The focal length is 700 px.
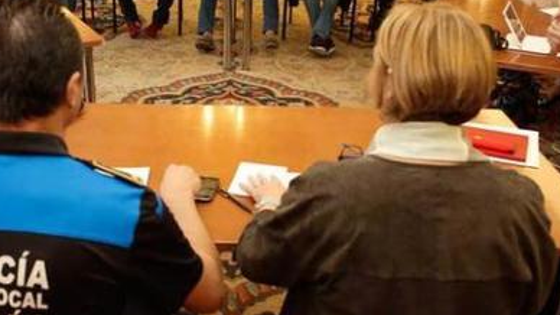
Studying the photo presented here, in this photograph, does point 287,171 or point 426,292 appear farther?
point 287,171

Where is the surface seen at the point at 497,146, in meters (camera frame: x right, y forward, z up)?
(0.63, 2.17, 0.03)

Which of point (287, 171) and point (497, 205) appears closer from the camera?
point (497, 205)

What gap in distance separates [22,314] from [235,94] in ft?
11.4

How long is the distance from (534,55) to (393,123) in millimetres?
1995

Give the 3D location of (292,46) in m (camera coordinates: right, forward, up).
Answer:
(0.09, 5.58, 0.87)

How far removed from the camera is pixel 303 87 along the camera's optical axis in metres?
4.75

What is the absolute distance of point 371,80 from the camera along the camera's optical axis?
1.40m

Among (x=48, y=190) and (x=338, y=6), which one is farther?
(x=338, y=6)

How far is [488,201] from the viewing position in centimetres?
123

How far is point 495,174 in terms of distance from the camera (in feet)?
4.22

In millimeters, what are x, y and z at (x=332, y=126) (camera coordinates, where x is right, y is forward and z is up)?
(163, 2278, 101)

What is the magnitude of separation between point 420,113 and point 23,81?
71cm

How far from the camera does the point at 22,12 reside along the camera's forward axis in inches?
47.3

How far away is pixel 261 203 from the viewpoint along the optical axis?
5.58ft

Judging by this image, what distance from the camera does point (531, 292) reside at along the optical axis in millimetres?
1344

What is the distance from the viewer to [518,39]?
3.22 metres

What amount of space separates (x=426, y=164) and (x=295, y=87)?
3.54m

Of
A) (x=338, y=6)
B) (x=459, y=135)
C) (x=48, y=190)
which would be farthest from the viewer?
(x=338, y=6)

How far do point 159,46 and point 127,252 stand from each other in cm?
443

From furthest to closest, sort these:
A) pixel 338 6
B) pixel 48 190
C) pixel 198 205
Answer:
pixel 338 6, pixel 198 205, pixel 48 190

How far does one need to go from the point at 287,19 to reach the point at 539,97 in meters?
2.33

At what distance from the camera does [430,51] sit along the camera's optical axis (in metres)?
1.29
